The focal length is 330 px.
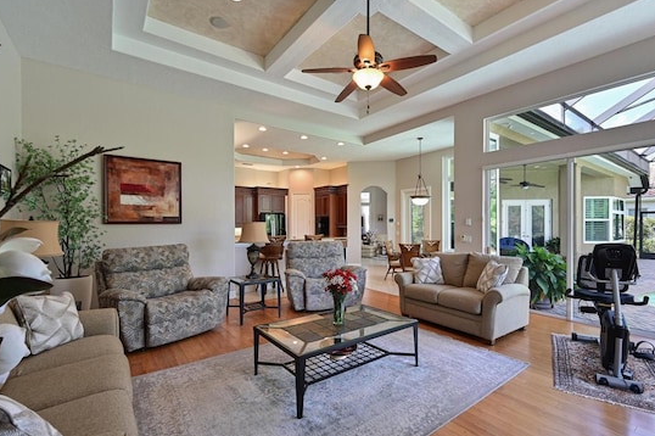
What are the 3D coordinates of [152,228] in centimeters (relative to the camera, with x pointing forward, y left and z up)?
(493, 252, -16)

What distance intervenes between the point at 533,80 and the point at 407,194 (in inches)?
200

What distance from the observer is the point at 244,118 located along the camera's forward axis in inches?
228

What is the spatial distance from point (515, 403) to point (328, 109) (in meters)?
4.98

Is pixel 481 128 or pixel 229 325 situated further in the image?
pixel 481 128

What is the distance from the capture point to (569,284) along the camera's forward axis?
4.37 metres

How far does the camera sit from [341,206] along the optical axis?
1053cm

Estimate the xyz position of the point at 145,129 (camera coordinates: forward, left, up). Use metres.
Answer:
(4.88, 2.58, 1.25)

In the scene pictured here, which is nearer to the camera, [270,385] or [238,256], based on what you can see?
[270,385]

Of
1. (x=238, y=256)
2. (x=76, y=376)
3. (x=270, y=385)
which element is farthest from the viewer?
(x=238, y=256)

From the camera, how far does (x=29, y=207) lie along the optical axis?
3990 mm

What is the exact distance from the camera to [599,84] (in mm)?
3891

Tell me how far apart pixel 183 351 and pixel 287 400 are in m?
1.56

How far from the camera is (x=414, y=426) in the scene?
212 cm

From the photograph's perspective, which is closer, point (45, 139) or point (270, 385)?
point (270, 385)

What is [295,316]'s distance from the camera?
15.1 feet

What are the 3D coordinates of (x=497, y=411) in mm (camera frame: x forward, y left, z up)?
(2278, -1218, -1383)

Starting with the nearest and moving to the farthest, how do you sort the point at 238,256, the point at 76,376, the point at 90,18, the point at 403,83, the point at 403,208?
the point at 76,376
the point at 90,18
the point at 403,83
the point at 238,256
the point at 403,208

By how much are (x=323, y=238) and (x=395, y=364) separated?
7.18 m

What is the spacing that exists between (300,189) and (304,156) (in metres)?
1.20

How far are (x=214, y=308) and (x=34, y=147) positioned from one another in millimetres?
2960

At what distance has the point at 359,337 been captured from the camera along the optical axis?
258 centimetres

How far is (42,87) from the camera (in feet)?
14.0
